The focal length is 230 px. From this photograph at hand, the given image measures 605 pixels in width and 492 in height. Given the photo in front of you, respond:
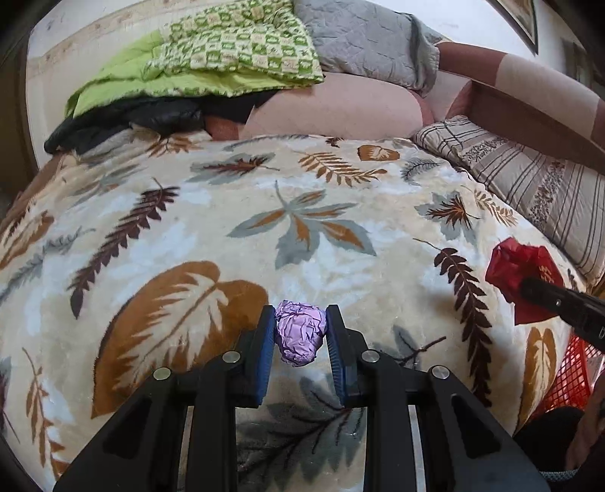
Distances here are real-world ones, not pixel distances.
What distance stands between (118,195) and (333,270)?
313 mm

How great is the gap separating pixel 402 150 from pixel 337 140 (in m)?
0.187

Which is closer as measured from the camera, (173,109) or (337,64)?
(173,109)

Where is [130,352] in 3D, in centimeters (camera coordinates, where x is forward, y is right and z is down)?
(11.5, -11.6, 6.8)

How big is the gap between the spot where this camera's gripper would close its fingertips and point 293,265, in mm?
80

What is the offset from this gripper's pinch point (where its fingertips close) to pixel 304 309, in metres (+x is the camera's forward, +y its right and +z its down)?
(-0.021, 0.002, -0.008)

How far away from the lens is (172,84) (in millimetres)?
373

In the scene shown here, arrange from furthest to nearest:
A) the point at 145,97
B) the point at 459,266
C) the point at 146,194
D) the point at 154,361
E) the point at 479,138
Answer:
the point at 479,138 → the point at 145,97 → the point at 146,194 → the point at 459,266 → the point at 154,361

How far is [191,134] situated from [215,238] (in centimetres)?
40.6

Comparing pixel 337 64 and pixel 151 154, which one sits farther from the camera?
pixel 337 64

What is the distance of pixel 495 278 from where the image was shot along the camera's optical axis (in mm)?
127

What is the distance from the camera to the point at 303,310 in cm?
10.8

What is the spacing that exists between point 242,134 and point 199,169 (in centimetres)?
25.7

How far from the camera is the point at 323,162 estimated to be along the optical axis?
1.328 ft

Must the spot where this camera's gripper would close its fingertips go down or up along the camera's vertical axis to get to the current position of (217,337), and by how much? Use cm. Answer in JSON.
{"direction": "down", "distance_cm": 2.3}

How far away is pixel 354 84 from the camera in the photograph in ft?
1.883

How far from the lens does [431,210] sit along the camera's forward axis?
325mm

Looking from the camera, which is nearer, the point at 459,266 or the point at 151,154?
the point at 459,266

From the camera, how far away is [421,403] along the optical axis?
0.061 m

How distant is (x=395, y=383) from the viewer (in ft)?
0.205

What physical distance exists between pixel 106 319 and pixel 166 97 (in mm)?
508

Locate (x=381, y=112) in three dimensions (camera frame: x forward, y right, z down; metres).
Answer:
(0.598, 0.249, -0.434)

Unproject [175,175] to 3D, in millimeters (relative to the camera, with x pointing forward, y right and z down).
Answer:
(321, -202, -123)

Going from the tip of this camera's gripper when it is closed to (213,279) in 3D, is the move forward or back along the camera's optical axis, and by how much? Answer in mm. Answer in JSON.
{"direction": "forward", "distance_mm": 52}

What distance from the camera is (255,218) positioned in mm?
254

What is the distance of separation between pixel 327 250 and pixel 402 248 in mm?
90

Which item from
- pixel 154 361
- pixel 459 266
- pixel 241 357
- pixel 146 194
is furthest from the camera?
pixel 146 194
